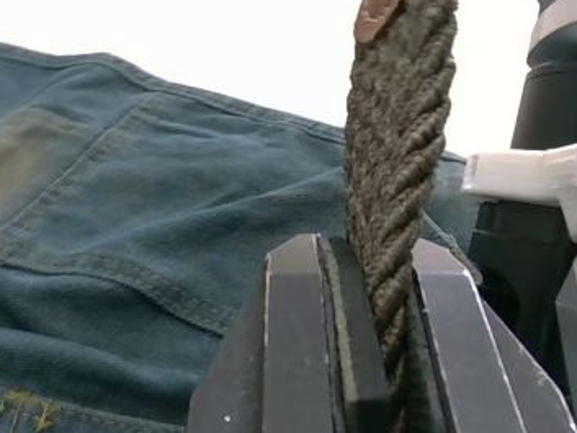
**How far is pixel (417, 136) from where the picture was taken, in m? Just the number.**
0.073

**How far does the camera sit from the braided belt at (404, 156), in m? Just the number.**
0.073

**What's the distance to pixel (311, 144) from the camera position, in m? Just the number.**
0.370

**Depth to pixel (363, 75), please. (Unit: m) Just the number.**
0.093

